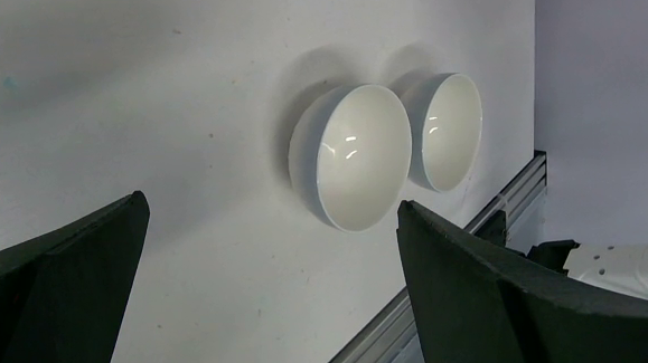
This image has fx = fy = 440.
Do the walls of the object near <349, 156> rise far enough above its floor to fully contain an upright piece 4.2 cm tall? yes
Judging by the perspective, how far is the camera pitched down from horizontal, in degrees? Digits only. 41
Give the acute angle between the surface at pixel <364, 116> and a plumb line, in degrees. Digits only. 6
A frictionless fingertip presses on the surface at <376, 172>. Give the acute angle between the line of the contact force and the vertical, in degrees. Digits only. 76
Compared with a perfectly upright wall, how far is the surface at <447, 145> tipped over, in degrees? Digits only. 33
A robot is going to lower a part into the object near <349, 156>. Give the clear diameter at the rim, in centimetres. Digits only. 11.1
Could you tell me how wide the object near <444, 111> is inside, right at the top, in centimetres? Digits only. 11.1
